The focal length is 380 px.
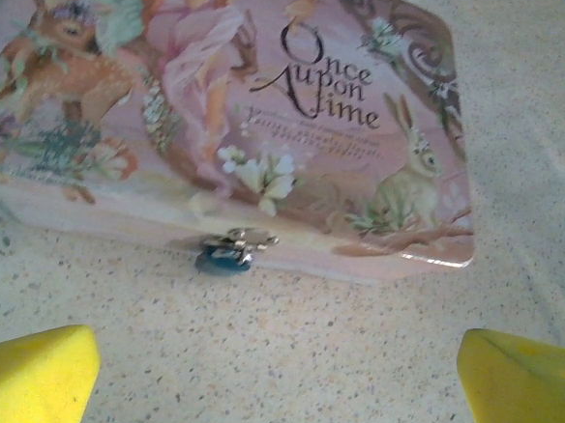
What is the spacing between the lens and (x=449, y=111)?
0.232 meters

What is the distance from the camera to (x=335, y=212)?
17.7 centimetres

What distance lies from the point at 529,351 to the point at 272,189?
4.45 inches

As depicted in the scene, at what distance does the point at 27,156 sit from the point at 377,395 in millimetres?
239

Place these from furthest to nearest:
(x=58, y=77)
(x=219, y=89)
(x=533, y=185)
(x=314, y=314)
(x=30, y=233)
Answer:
1. (x=533, y=185)
2. (x=314, y=314)
3. (x=30, y=233)
4. (x=219, y=89)
5. (x=58, y=77)

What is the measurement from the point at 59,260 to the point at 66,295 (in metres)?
0.020

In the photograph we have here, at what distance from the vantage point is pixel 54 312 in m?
0.194

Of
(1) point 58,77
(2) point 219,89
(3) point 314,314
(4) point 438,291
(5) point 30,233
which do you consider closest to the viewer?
(1) point 58,77

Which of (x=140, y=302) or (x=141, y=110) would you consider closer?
(x=141, y=110)

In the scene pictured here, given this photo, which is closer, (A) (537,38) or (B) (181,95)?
(B) (181,95)

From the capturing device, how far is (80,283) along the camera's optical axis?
0.665 ft

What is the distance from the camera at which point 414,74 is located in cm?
23.1

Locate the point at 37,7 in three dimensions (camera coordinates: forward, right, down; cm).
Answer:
(15.3, -10.3, -8.6)

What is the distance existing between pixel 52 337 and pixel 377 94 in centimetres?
19.4

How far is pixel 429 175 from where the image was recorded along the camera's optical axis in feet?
0.684

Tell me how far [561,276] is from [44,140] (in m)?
0.418

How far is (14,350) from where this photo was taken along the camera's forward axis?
75 millimetres

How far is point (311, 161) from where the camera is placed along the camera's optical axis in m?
0.182

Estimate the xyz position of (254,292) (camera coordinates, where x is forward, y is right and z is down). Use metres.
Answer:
(0.238, -0.017, 0.051)

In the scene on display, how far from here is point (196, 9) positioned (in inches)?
7.23

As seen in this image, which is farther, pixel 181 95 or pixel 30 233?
pixel 30 233

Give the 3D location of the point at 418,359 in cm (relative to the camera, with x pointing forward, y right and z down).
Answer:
(26.8, 9.6, 10.5)

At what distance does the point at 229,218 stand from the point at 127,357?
108mm
